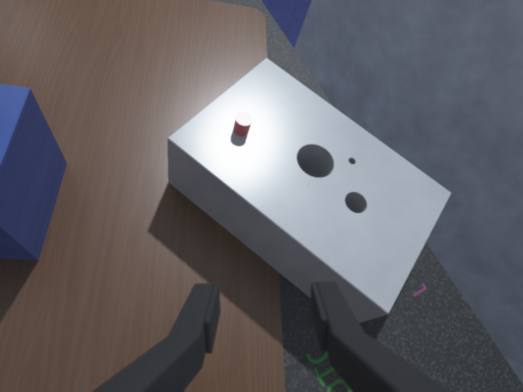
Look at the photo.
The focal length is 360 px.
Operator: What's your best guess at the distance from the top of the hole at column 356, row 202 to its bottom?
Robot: About 1.4 cm
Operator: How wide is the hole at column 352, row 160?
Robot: About 0.5 cm
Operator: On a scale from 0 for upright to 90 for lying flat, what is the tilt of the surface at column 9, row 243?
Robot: About 0 degrees
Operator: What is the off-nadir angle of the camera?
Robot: About 29 degrees
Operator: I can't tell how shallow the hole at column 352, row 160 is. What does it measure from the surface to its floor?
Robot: About 0.4 cm
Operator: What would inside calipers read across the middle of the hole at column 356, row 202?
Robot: About 1.4 cm
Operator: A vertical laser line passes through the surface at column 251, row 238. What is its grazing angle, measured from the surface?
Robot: About 0 degrees
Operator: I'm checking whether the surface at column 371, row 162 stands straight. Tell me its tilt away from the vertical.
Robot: About 90 degrees
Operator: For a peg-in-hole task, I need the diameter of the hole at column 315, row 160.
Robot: About 2.4 cm
